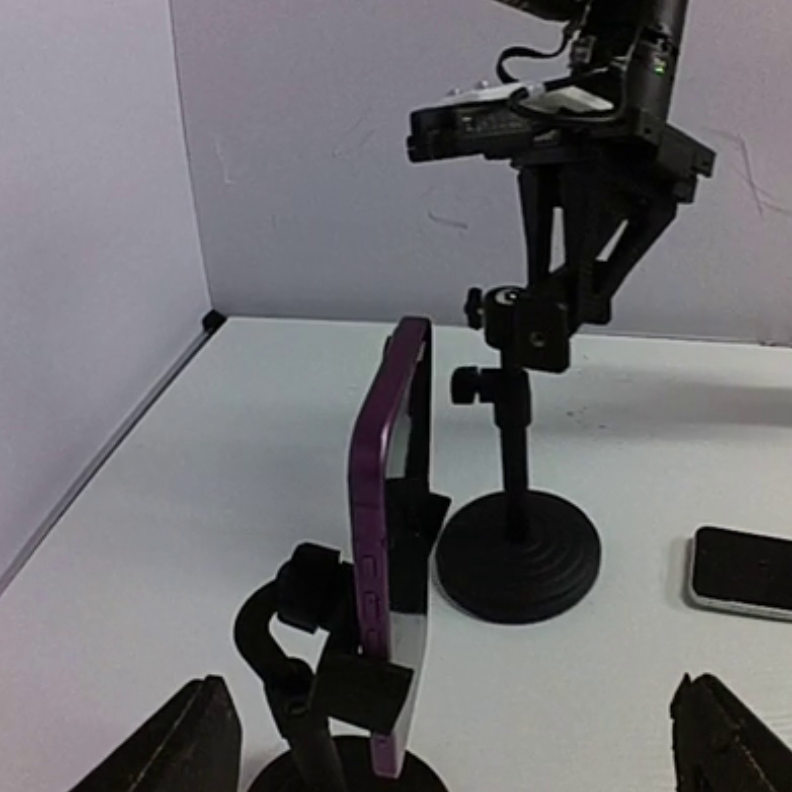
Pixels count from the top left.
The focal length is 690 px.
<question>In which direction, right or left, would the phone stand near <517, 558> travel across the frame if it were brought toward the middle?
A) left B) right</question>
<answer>A</answer>
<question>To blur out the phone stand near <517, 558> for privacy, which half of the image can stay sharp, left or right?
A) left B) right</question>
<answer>A</answer>
